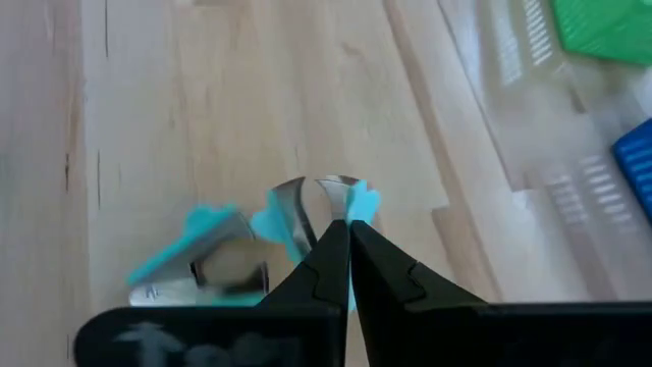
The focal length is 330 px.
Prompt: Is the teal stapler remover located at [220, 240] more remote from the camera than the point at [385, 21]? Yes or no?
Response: No

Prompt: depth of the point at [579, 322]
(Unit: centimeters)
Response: Approximately 3.6 centimeters

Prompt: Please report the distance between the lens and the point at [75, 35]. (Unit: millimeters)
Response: Approximately 168 millimeters

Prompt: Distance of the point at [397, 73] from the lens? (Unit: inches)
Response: Approximately 8.1 inches

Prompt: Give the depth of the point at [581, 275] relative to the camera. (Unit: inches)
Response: Approximately 7.5 inches

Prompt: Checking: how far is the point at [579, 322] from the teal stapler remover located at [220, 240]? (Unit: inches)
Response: Approximately 5.4 inches

